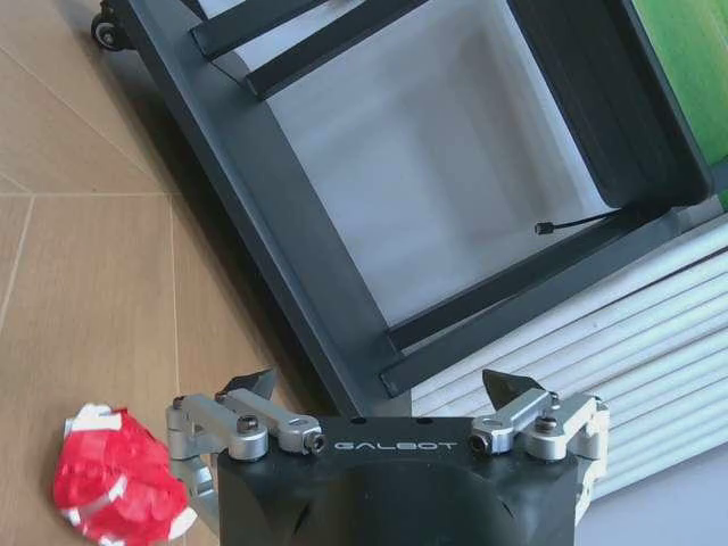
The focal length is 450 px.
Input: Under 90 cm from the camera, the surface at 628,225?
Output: yes
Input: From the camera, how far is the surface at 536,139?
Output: 84.5 cm
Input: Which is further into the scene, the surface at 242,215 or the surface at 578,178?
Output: the surface at 578,178
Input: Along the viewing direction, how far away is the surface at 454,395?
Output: 78.5 cm
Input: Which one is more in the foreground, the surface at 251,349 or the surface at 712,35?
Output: the surface at 251,349
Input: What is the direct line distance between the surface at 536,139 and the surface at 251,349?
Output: 67.1 cm
